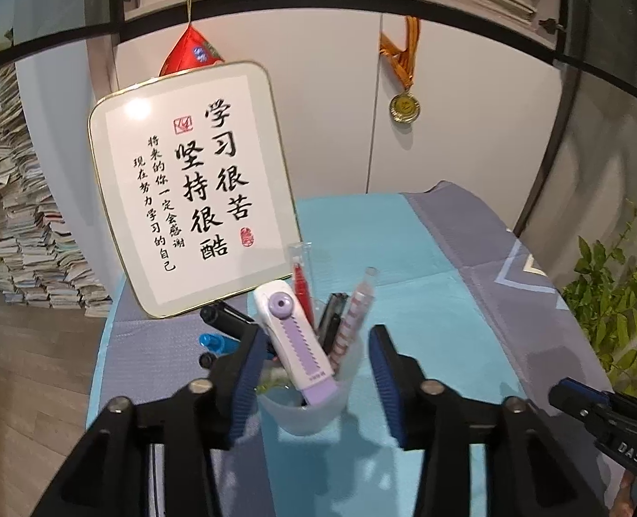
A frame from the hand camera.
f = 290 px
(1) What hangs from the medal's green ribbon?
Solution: The ribbon is actually orange, and a round gold-colored medal hangs from it.
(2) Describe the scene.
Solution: A translucent cup of pens and other stationery stands on a table with a blue and gray cloth, in front of black gripper jaws. Behind it is a framed sign with Chinese calligraphy, and a medal and a red ornament hang by white cabinet doors. Stacked papers are on the left and a leafy green plant is on the right.
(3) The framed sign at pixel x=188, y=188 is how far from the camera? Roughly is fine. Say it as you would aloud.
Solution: two hundred fifty-four millimetres
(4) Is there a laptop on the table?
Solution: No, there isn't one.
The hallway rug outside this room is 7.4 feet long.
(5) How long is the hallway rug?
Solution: The hallway rug is 7.4 feet long.
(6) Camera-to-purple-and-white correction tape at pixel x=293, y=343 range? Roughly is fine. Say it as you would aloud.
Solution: one hundred sixty-one millimetres
